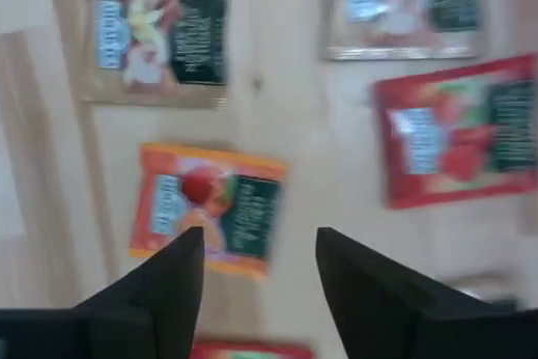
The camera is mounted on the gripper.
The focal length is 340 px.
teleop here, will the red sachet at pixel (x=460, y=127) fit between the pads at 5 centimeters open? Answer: no
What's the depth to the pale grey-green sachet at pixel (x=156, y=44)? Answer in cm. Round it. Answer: ~17 centimeters
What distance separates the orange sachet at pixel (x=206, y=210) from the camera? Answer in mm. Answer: ~179 millimeters
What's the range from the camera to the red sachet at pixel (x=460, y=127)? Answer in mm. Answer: ~161 millimeters
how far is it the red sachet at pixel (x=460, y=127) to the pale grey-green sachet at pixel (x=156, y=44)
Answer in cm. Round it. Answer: ~16 centimeters
